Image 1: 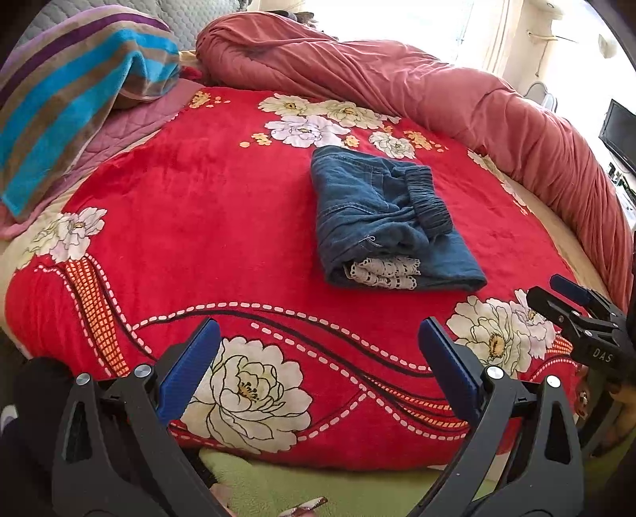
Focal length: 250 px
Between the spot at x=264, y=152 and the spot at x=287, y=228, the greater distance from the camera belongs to the spot at x=264, y=152.
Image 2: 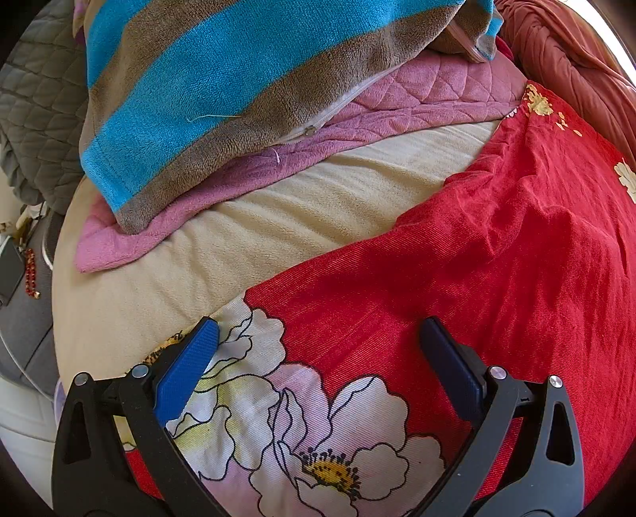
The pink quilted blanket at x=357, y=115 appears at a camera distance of 18.3 centimetres.
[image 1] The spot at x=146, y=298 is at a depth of 16.2 centimetres.
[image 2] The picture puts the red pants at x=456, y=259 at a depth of 9.0 centimetres.
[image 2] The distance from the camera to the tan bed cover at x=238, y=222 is 13.1 centimetres.
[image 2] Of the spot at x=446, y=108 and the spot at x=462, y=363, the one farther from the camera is the spot at x=446, y=108.
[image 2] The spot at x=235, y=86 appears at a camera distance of 9.9 centimetres.
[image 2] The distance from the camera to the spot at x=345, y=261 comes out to 9.7 centimetres.
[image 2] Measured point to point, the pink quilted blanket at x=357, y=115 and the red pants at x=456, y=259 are 15.3 centimetres apart.
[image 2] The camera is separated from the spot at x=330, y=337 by 9.2 centimetres.
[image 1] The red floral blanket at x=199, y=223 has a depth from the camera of 22.9 centimetres.
